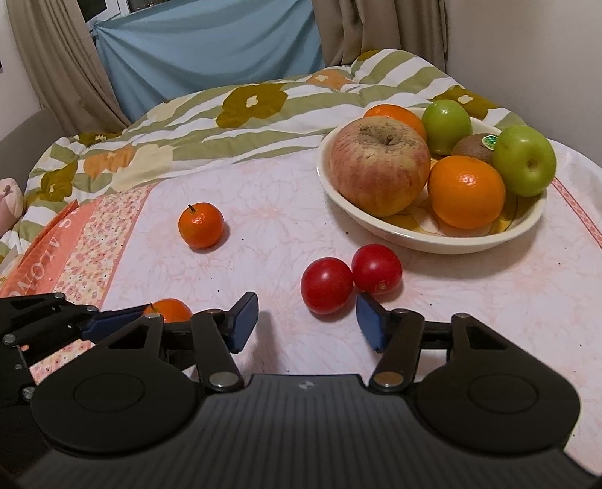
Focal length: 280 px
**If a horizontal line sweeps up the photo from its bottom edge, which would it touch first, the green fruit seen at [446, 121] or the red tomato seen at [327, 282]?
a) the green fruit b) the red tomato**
b

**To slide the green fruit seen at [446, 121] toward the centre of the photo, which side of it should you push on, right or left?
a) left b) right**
b

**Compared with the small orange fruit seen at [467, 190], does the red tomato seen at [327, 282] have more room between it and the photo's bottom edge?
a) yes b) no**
b

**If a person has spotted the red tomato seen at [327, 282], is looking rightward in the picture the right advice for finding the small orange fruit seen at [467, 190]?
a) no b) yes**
b

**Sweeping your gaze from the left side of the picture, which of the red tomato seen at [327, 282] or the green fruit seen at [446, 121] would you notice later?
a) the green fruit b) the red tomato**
a

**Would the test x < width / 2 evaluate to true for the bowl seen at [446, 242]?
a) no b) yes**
a

